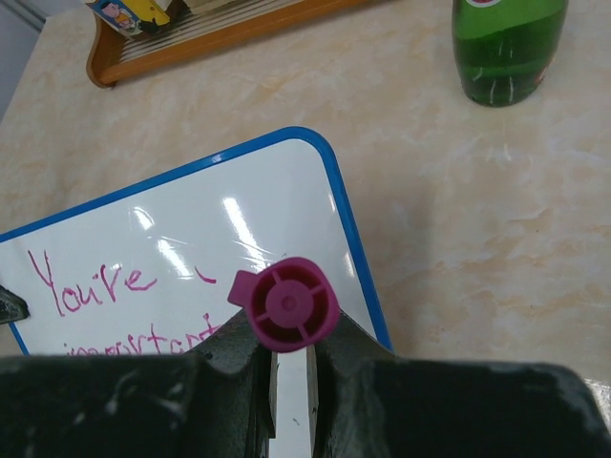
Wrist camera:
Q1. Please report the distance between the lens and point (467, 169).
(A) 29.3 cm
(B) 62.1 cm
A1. A

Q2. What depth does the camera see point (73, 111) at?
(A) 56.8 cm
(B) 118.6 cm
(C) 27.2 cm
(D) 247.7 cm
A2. A

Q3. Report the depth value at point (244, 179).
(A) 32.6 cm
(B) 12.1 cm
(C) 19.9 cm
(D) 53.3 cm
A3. C

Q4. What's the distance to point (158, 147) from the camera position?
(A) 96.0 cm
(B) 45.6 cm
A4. B

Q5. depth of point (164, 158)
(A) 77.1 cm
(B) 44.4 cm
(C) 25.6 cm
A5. B

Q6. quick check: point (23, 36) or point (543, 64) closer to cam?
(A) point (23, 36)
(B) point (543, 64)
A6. B

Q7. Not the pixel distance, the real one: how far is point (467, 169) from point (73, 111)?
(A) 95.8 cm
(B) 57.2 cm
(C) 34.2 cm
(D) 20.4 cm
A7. B

